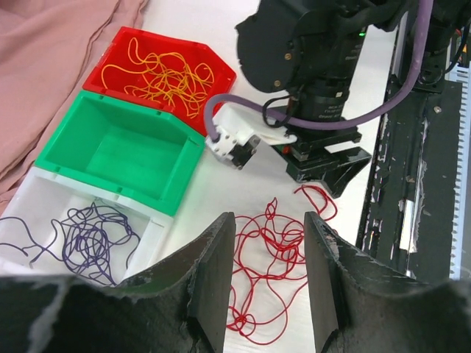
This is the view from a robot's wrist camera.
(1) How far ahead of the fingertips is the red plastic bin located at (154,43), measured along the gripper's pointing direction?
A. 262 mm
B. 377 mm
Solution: B
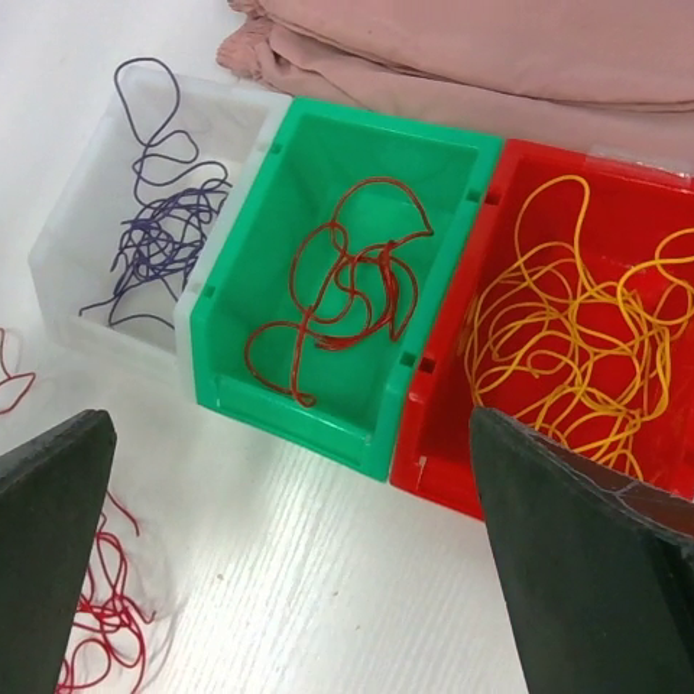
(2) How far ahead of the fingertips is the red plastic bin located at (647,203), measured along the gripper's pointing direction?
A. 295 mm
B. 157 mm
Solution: B
